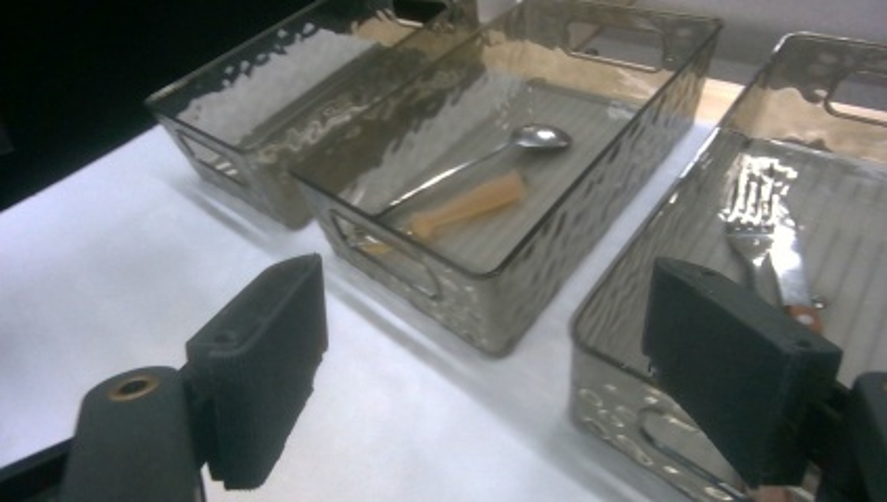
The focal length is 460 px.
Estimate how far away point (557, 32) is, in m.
0.383
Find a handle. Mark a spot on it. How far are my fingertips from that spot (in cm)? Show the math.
Where the fingertips would meet: pixel (479, 277), depth ≈ 11.2 cm
Handle: pixel (501, 193), depth ≈ 31.2 cm
Forward = object depth − fingertip depth = 31.2 − 11.2 = 20.0 cm
Right of the fingertips ≈ 3.1 cm
Down from the fingertips ≈ -4.6 cm
Straight-line distance = √(forward² + right² + down²) = √(20.0² + 3.1² + (-4.6)²) = 20.8 cm
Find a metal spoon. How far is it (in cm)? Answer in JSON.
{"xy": [534, 137], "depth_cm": 35.3}
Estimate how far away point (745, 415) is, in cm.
6.9
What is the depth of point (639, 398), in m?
0.160
